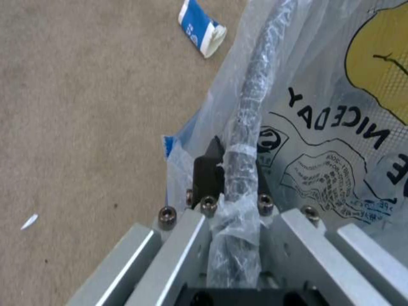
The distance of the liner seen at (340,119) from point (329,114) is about 1.0 centimeters.
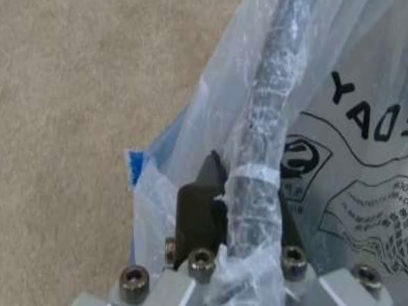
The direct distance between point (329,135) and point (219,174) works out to 10.7 centimeters.
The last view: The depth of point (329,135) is 22.0 centimeters.
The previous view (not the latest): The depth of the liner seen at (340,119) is 19.5 centimeters.
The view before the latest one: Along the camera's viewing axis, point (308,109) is 19.9 centimeters out.
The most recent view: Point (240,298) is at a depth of 9.6 centimeters.
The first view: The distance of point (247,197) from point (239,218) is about 1.0 centimeters.
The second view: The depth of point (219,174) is 14.4 centimeters.
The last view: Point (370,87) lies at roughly 19.8 centimeters from the camera.
